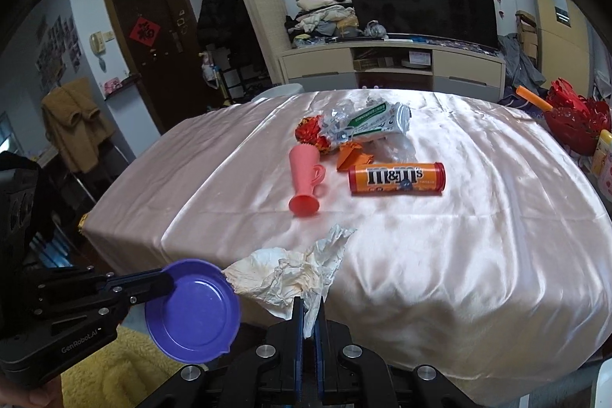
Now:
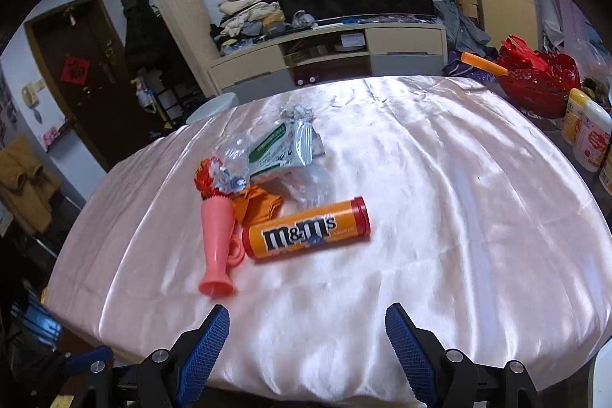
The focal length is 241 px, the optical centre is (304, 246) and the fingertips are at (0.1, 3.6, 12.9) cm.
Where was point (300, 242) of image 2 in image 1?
[394, 183]
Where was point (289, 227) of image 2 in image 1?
[388, 169]
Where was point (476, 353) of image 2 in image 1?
[517, 281]
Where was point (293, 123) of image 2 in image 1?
[393, 104]
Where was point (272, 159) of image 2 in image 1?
[371, 127]
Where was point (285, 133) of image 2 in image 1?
[385, 110]
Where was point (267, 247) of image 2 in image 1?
[368, 181]
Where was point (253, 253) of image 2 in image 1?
[355, 185]
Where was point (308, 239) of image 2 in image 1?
[401, 181]
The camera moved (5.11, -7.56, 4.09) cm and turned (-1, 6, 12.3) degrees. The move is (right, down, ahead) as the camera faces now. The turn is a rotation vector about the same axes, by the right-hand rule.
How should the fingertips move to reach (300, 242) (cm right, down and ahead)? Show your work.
Same point in image 1: (394, 183)
Lens distortion: too large to triangulate
Depth by eye ≈ 17.9 cm
Right of the camera = (x - centre x) * depth / focal length = (300 - 304) * 17.9 / 241 = -0.3 cm
Down from the camera = (y - centre y) * depth / focal length = (242 - 246) * 17.9 / 241 = -0.3 cm
Offset = (right, down, depth) - fingertips = (-0.3, -0.3, 17.9) - (0.1, 3.6, 12.9) = (-0.4, -3.9, 5.0) cm
Is that point where the fingertips would close? no
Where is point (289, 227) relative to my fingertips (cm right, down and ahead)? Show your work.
Same point in image 1: (388, 169)
Lens distortion: too large to triangulate
Depth by eye ≈ 17.6 cm
Right of the camera = (x - centre x) * depth / focal length = (289 - 304) * 17.6 / 241 = -1.1 cm
Down from the camera = (y - centre y) * depth / focal length = (227 - 246) * 17.6 / 241 = -1.4 cm
Offset = (right, down, depth) - fingertips = (-1.1, -1.4, 17.6) - (0.1, 3.6, 12.9) = (-1.2, -5.0, 4.7) cm
Is that point where the fingertips would close? no
